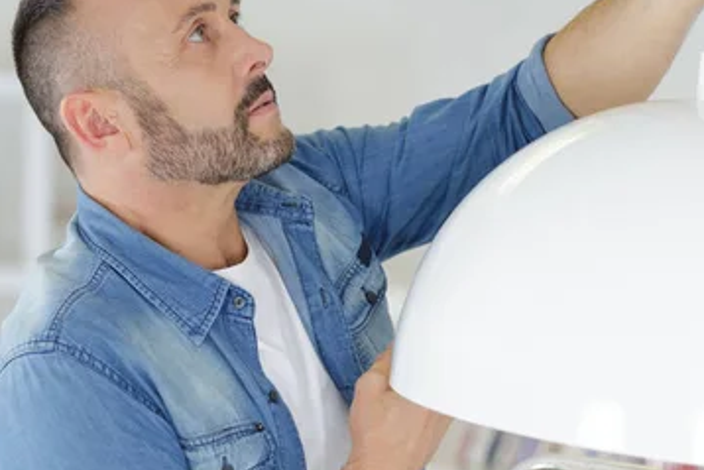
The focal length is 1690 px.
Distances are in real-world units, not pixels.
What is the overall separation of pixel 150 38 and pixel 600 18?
0.40 metres

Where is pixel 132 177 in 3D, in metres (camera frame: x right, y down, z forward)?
(-0.20, -0.05, 1.55)

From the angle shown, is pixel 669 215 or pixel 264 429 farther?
pixel 264 429

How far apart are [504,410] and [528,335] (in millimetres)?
39

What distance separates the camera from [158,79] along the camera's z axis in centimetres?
152

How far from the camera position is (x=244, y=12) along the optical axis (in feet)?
11.7

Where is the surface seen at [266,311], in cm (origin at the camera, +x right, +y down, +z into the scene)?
(-8, 7, 155)

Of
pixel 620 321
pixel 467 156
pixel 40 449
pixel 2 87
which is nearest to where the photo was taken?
pixel 620 321

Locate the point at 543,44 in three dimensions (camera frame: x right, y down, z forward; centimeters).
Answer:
(18, -18, 157)

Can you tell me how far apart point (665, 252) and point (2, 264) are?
2767mm

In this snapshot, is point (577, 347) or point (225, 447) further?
point (225, 447)

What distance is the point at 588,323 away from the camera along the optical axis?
2.65ft

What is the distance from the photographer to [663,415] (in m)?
0.79

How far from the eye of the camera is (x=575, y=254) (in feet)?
2.73

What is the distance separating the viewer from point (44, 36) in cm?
157

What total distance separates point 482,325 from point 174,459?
58 cm

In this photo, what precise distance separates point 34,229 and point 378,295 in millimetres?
1759

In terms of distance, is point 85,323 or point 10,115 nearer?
point 85,323

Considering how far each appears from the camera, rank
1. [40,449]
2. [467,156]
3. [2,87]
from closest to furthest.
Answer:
[40,449]
[467,156]
[2,87]

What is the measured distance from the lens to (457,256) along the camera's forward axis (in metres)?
0.91

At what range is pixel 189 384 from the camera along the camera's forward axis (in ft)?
4.65

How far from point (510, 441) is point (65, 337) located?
82.1 inches

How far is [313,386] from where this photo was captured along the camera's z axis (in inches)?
60.3
